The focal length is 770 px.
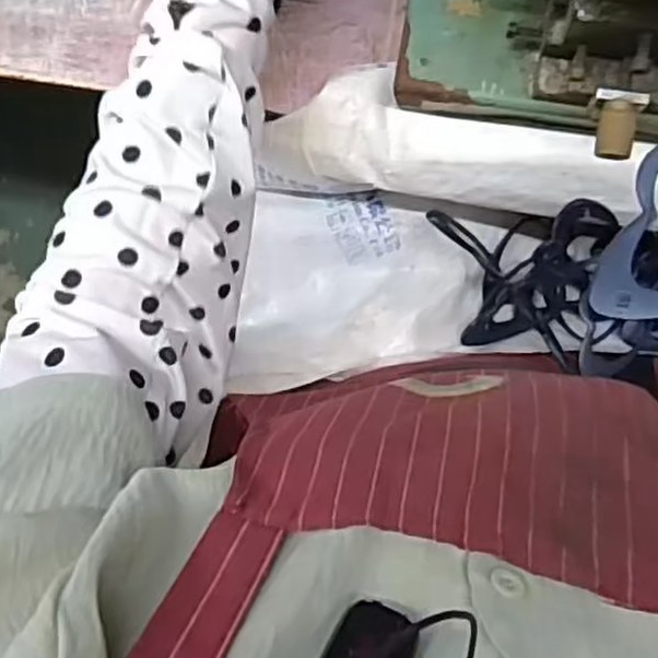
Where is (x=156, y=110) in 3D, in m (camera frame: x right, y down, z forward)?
(-0.082, -0.104, 0.367)

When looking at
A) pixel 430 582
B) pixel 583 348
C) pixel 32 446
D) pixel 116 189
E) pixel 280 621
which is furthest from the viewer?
pixel 583 348

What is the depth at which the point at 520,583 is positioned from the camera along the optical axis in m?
0.27

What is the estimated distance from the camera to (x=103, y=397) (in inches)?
12.47

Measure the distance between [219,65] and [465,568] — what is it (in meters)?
0.25

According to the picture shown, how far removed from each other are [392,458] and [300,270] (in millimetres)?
297

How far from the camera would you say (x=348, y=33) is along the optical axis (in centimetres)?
47.3

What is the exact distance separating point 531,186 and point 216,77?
0.21 metres

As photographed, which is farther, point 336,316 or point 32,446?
point 336,316

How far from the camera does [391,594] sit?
0.26 meters

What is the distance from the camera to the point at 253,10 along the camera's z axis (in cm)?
37.8

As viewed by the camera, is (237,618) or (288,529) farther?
(288,529)

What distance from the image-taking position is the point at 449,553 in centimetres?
27.3

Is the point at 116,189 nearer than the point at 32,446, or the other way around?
the point at 32,446

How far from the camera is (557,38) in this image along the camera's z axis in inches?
14.71

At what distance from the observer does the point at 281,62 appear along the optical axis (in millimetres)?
481

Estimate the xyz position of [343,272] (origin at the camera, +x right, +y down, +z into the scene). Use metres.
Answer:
(0.011, -0.042, 0.569)

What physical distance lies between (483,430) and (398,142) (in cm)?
22.3

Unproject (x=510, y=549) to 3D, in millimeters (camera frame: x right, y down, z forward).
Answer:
(64, 76, 272)

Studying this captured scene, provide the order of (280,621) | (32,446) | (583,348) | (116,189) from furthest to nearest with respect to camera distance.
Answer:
(583,348) → (116,189) → (32,446) → (280,621)

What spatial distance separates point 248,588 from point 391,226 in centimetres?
35.3

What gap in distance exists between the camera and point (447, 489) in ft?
0.94

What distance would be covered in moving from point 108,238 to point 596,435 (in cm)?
23.5
